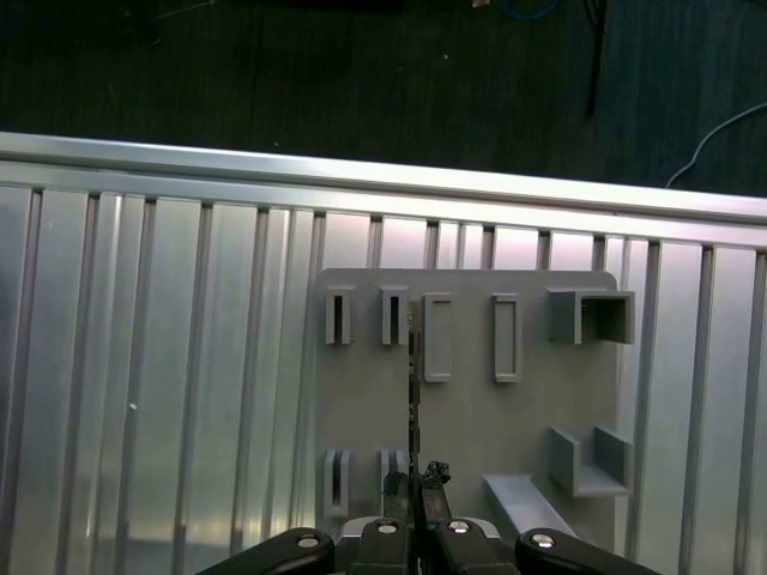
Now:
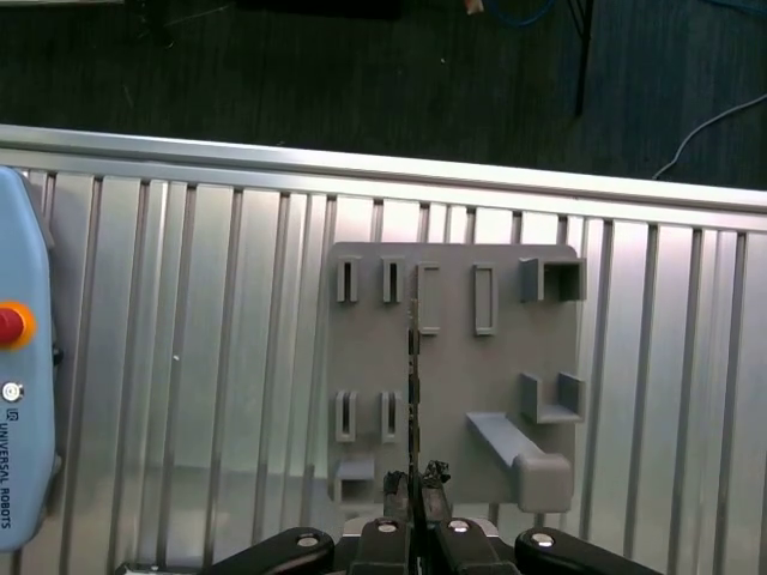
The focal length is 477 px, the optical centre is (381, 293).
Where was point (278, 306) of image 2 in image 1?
[255, 345]
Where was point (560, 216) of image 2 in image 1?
[596, 235]
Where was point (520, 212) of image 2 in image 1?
[548, 231]
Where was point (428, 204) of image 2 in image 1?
[437, 221]
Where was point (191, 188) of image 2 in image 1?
[149, 202]
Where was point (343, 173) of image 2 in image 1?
[334, 183]
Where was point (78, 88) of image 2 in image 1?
[59, 85]
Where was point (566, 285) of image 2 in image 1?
[605, 322]
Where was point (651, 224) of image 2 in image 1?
[705, 246]
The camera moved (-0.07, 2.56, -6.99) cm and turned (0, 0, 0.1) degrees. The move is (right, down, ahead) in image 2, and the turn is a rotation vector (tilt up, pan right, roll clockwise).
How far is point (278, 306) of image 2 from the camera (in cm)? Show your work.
Same point in image 1: (255, 345)
Lens distortion: small
Without the rotation = (255, 345) rotated by (0, 0, -0.1) degrees = (255, 345)
Shift in y = 345 - 306 = 39 px
Pixels from centre = 345 - 293 = 52 px
Depth = (focal length * move down - pixels from centre * move ahead) / shift = (477 * 2.56 - 52 * (-6.99)) / 39 = (1221.12 - (-363.48)) / 39 = 1584.6 / 39 = 40.6 cm
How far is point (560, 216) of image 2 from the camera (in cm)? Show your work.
Same point in image 1: (596, 235)
Lens distortion: small
Without the rotation = (596, 235) rotated by (0, 0, -0.1) degrees = (596, 235)
Shift in x = 596 - 560 = 36 px
Pixels from centre = 596 - 381 = 215 px
Depth = (focal length * move right - pixels from centre * move ahead) / shift = (477 * (-0.07) - 215 * (-6.99)) / 36 = (-33.39 - (-1502.85)) / 36 = 1469.46 / 36 = 40.8 cm
